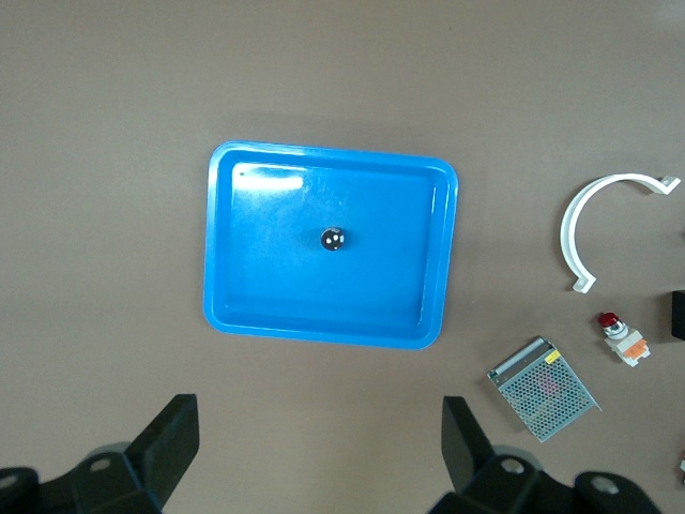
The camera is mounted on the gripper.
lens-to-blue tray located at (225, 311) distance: 60 cm
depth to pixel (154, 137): 58 cm
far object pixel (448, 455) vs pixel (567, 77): Pixel (567, 77)
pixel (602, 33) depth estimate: 56 cm
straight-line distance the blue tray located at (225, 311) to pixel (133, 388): 19 cm
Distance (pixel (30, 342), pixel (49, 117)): 33 cm
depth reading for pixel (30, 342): 61 cm
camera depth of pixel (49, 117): 57 cm
